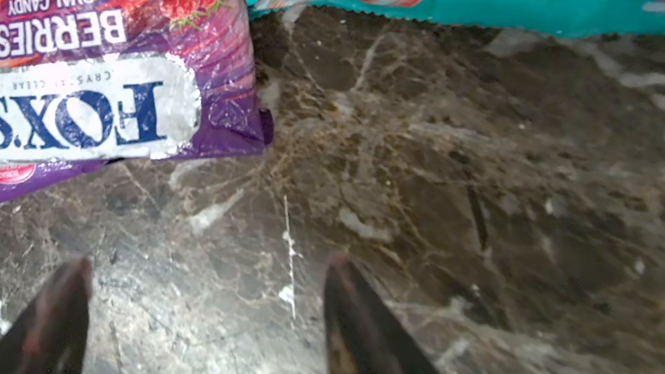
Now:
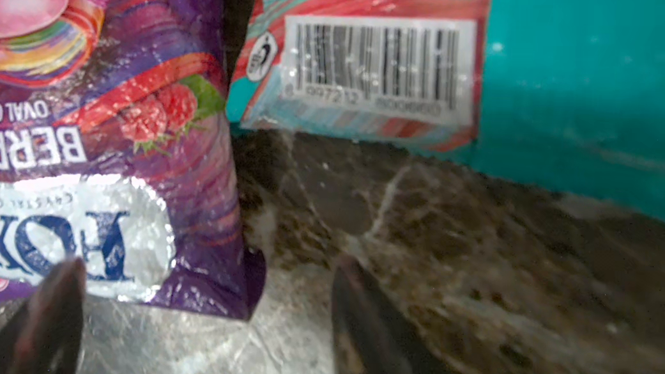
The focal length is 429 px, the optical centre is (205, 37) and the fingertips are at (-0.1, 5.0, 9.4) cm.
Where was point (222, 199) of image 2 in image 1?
[243, 63]
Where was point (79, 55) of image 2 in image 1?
out of view
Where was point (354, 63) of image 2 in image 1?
out of view
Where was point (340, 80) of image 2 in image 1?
out of view
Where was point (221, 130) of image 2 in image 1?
[242, 10]
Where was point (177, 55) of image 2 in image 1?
out of view
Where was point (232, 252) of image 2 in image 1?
[251, 104]
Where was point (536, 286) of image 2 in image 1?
[473, 107]
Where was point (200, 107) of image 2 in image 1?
out of view
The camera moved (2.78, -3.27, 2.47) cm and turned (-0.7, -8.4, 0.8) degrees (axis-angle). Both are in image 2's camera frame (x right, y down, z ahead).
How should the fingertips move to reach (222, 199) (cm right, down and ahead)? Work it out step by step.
In image 1: (243, 63)
Lens distortion: small
Without the rotation = (243, 63) rotated by (0.7, 8.4, -0.8) degrees = (308, 57)
Parallax in y = 57 − 199 = -142 px
Pixels from centre = 57 − 37 = 20 px
Depth = (focal length × move down − pixels from centre × move ahead) ÷ parallax = (429 × (-3.27) − 20 × 2.47) ÷ (-142) = (-1402.83 − 49.4) ÷ (-142) = -1452.23 ÷ (-142) = 10.2 cm
Right of the camera ≈ 0.4 cm
Down from the camera ≈ 3.6 cm
Offset = (right, down, depth) − fingertips = (0.4, 3.6, 10.2) − (-0.1, 5.0, 9.4) = (0.5, -1.4, 0.8) cm
Between the fingers? maybe
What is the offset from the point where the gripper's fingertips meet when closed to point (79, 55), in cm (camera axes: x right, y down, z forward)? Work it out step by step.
In image 1: out of view, so can't triangulate
Depth ≈ 11.6 cm
Right of the camera = (x − centre x) × depth ÷ focal length = (79 − 205) × 11.6 ÷ 429 = -3.4 cm
Down from the camera = (y − centre y) × depth ÷ focal length = (55 − 37) × 11.6 ÷ 429 = 0.5 cm
Offset = (right, down, depth) − fingertips = (-3.4, 0.5, 11.6) − (-0.1, 5.0, 9.4) = (-3.3, -4.5, 2.2) cm
Between the fingers? no
